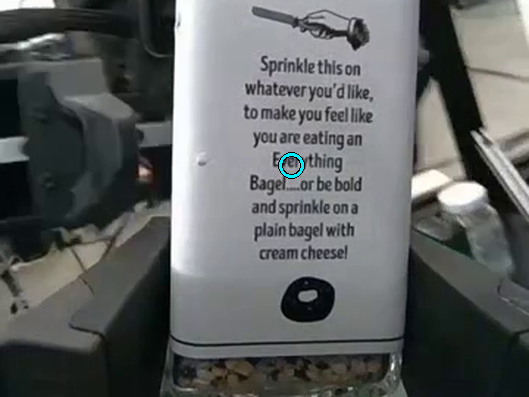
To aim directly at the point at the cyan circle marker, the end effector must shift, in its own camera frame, up.
